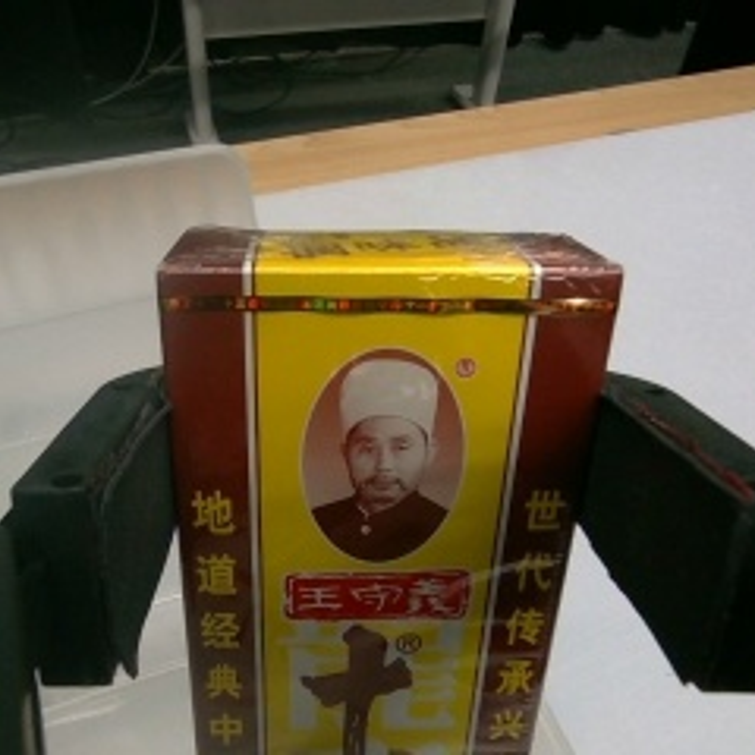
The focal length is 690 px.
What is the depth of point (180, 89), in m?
1.685
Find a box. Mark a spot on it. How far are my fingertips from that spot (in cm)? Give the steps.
Where the fingertips would meet: at (370, 423), depth ≈ 11.4 cm
Box: at (388, 357), depth ≈ 8.4 cm
Ahead = object depth − fingertip depth = 8.4 − 11.4 = -3.0 cm
Right of the fingertips ≈ 0.0 cm
Down from the fingertips ≈ -1.0 cm
Distance = √(ahead² + right² + down²) = √((-3.0)² + 0.0² + (-1.0)²) = 3.2 cm
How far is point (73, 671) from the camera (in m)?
0.071
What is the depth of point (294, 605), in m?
0.096
